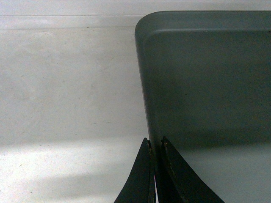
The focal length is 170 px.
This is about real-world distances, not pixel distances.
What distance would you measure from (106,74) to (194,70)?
0.402 feet

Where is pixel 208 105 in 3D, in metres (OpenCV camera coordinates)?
(0.050, 0.001, 0.123)

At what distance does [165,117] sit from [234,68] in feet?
0.25

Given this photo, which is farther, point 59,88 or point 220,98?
point 59,88

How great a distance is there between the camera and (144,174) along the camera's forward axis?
0.227ft

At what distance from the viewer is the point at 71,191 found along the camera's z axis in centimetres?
14.9

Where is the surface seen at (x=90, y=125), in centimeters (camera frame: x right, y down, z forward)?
(-5.3, 2.3, 18.6)

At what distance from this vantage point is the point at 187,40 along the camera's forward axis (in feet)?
0.53

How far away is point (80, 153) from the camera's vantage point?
16.8 cm

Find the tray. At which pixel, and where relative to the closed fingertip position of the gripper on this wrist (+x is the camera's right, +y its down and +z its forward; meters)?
(207,76), offset (0.046, -0.045, 0.036)

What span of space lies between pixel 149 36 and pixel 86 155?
13.1 centimetres

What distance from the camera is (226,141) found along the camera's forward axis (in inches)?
4.44

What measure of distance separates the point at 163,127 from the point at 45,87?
16.6 cm

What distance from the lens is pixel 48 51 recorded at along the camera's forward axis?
0.27m

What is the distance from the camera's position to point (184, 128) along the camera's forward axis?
0.12 meters

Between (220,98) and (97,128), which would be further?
(97,128)

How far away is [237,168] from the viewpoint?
0.10 meters

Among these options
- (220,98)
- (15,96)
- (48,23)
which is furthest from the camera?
(48,23)
